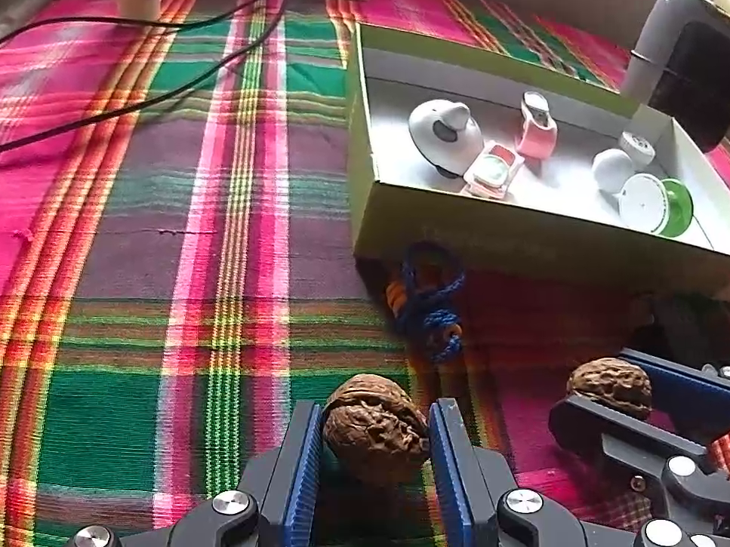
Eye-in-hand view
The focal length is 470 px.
(1) hey, quick one: if someone slid the white ball at x=611, y=164 over to the walnut at x=376, y=430, would it be getting closer to the camera or farther from it?
Solution: Closer.
(2) Does the white round gadget at x=448, y=137 have to move farther from or closer to the camera to get to the walnut at x=376, y=430?
Solution: Closer.
(3) Is the width of the walnut at x=376, y=430 over 1 centimeter? True or false?
Solution: True.
(4) The walnut at x=376, y=430 remains still. In the picture, must the white ball at x=611, y=164 travel down or up to get to it?
Solution: Down.
